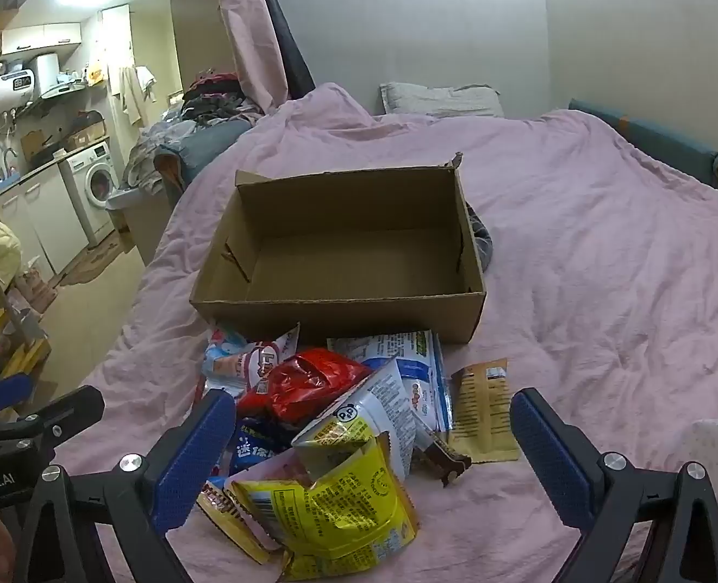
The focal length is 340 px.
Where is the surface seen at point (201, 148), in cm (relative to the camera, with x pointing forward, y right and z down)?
(64.5, -35.6, -32.2)

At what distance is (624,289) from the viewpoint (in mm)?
346

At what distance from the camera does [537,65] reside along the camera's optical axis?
4.459ft

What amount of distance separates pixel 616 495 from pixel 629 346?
0.335m

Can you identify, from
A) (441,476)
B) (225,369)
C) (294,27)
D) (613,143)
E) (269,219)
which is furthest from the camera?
(294,27)

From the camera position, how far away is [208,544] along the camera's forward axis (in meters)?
0.171

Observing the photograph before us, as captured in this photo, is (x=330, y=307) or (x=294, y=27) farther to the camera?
(x=294, y=27)

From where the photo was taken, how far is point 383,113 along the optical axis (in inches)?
62.16

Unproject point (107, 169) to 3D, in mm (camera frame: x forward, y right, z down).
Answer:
(2166, -2193, -1065)

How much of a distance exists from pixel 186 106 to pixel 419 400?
3.891ft

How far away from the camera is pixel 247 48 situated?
3.105 ft

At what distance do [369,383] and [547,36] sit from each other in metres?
2.095

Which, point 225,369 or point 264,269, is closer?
point 225,369

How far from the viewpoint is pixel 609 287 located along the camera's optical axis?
1.169 ft

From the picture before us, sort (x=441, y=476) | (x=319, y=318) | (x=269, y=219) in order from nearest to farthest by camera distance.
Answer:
(x=441, y=476) < (x=319, y=318) < (x=269, y=219)

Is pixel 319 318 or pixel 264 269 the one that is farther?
pixel 264 269

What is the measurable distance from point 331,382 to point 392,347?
8.1cm

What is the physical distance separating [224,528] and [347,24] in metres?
1.916

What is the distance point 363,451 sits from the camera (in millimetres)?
168

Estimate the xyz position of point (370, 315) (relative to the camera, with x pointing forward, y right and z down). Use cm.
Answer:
(29.6, 1.0, 2.1)

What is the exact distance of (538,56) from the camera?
132.7cm

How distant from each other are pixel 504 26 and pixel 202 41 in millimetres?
1584

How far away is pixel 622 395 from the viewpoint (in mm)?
236
